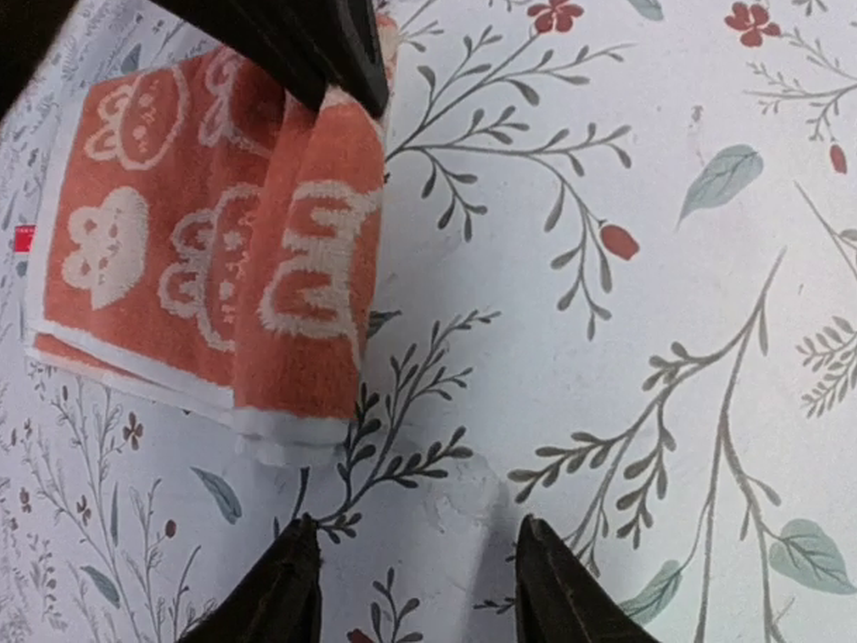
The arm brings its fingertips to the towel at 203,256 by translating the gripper 7.2 centimetres to the left, 3.6 centimetres up and 7.8 centimetres forward.
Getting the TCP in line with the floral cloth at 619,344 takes 4.8 centimetres to the right and 3.1 centimetres up.
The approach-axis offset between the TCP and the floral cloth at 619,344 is 3.0 centimetres.
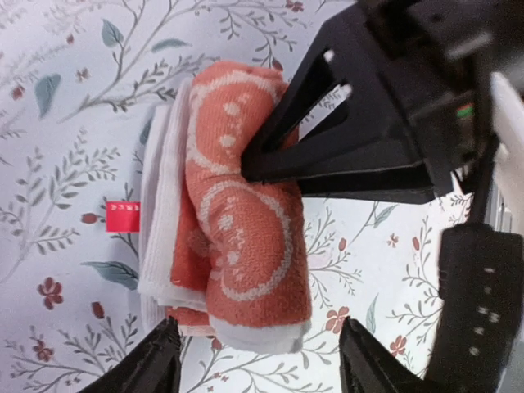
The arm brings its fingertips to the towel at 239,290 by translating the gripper 0.8 centimetres to the left, 1.1 centimetres up and 1.2 centimetres forward.
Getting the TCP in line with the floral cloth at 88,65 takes 11.3 centimetres to the left and 9.9 centimetres up.
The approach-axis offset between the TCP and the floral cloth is 10.5 centimetres.
